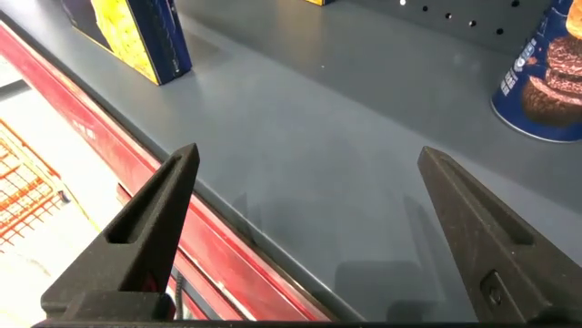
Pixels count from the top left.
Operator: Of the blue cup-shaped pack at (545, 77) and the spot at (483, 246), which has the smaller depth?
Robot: The spot at (483, 246)
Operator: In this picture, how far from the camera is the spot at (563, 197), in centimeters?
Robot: 19.0cm
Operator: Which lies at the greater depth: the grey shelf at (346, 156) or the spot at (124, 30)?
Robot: The spot at (124, 30)
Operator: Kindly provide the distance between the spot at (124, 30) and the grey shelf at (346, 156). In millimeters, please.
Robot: 221mm
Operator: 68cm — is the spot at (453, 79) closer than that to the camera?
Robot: Yes
